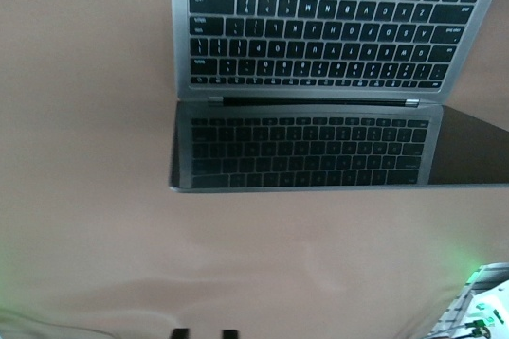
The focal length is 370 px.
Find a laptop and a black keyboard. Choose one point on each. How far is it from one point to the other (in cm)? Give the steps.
Laptop: at (315, 84), depth ≈ 38.3 cm
Black keyboard: at (318, 33), depth ≈ 35.0 cm
Gap in the image plane ≈ 3.8 cm
Depth gap = 38.3 - 35.0 = 3.3 cm
Distance = √(gap in the image plane² + depth gap²) = √(3.8² + 3.3²) = 5.0 cm
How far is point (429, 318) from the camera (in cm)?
71.6
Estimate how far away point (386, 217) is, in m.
0.523
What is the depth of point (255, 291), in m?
0.600
